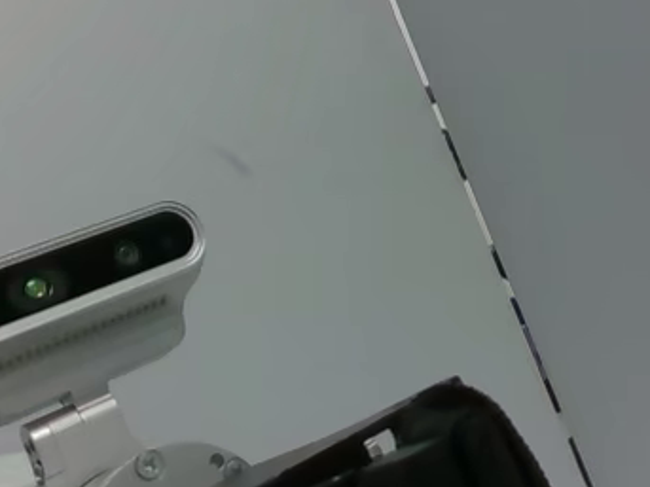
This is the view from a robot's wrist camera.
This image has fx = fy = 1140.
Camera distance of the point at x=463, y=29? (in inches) 35.9 in.
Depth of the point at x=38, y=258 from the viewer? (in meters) 0.332 m.
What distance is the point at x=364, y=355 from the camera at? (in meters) 0.923 m.
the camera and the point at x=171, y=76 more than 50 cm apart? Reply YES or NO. YES.
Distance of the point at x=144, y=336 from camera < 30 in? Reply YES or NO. YES.
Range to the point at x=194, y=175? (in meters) 0.904 m.
